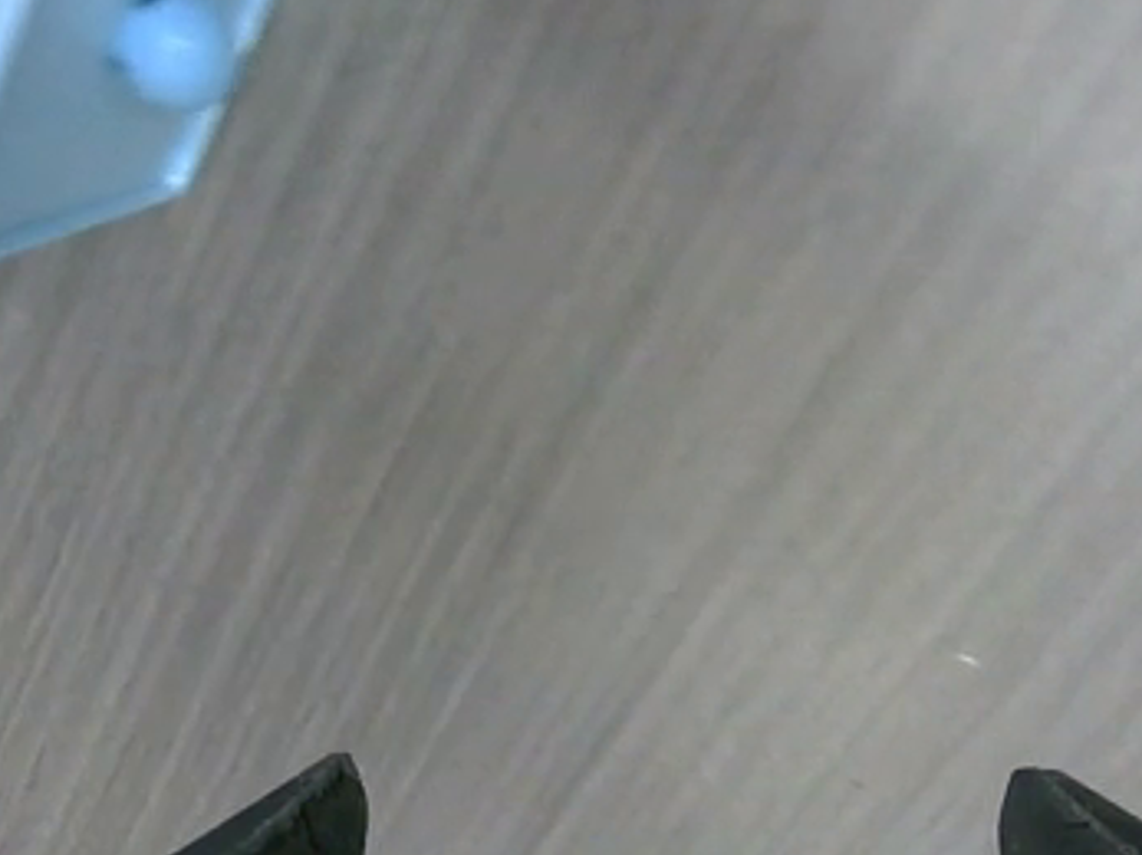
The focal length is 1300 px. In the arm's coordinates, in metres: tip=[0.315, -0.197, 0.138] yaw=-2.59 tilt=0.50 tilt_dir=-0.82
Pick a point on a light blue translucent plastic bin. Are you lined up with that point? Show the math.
Light blue translucent plastic bin: at (8, 149)
Spot straight below the gripper: (766, 486)
Error right in the picture ≈ -0.105 m
Error up in the picture ≈ 0.067 m
Picture right, in the arm's axes = (cos(yaw), sin(yaw)) = (cos(-2.59), sin(-2.59)) = (-0.852, -0.524)
Picture up, in the arm's axes = (-sin(yaw), cos(yaw)) = (0.524, -0.852)
Move = error right × picture right + error up × picture up = -0.105 × (-0.852, -0.524) + 0.067 × (0.524, -0.852) = (0.125, -0.002) m
Goal = tip + move = (0.315, -0.197) + (0.125, -0.002) = (0.440, -0.199) m
Length of the move = √(0.125² + (-0.002)²) = 0.125 m
Lined up (within 0.02 m)? 0.125 ≥ 0.02, so no
